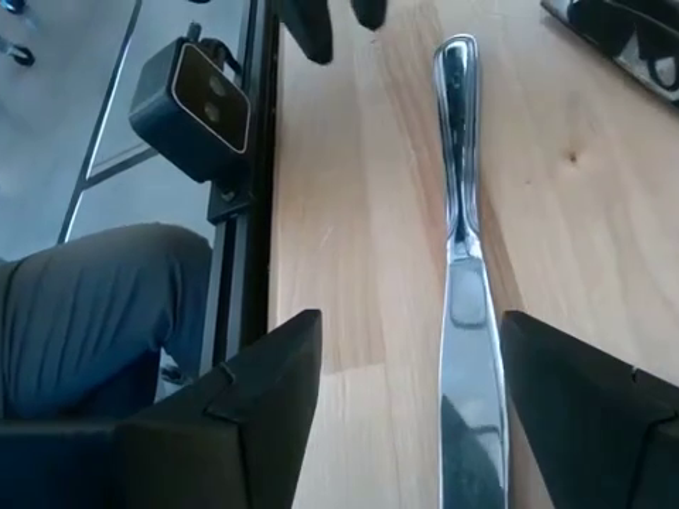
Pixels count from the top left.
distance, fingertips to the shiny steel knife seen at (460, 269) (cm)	4.7
